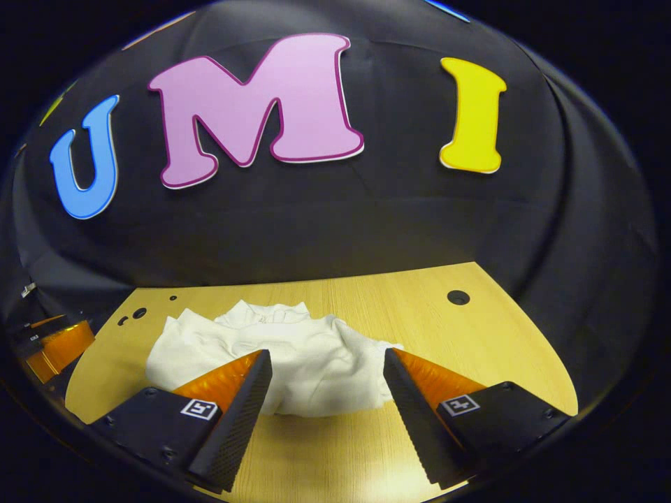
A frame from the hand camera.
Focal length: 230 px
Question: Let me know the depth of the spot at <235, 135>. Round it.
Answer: 0.29 metres

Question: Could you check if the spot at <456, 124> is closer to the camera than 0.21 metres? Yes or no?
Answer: no

